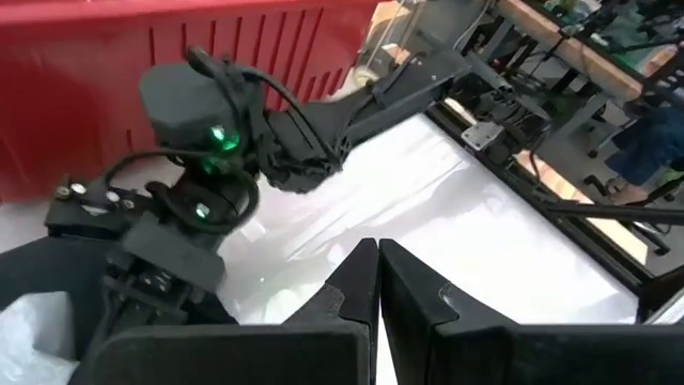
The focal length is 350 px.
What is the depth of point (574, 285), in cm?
59.1
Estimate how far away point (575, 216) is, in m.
0.678
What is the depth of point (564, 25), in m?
1.906
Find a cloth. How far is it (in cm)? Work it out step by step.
Location: (649, 142)
Endpoints: (634, 123), (663, 166)
Size in pixels = sqrt((663 - 634)^2 + (166 - 123)^2) = 52 px
Actual size ≈ 30.1 cm
Distance from the camera = focal length * actual size / size in pixels = 350 * 30.1 / 52 = 202.6 cm
